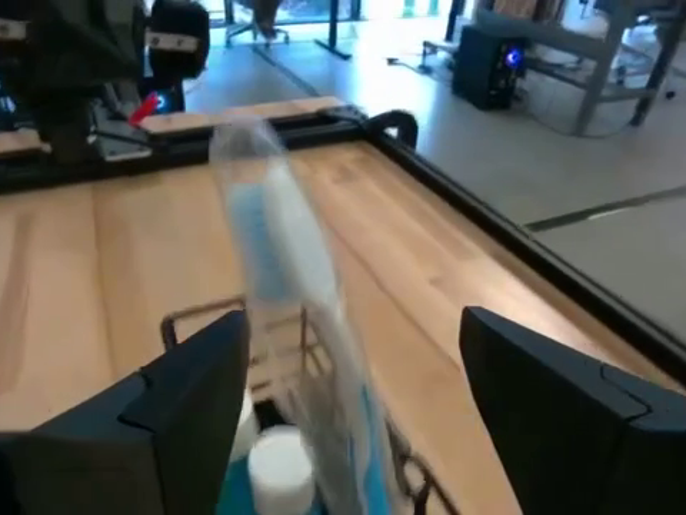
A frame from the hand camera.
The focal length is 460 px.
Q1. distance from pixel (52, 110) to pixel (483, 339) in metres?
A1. 0.506m

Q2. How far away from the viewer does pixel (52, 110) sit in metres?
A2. 0.450m

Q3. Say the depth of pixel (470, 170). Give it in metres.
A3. 2.423m

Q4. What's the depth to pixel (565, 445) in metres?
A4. 0.073m

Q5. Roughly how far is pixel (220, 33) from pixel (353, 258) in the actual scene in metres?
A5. 4.220m

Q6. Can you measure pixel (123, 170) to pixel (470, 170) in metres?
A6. 2.145m

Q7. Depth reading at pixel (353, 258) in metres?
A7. 0.423m

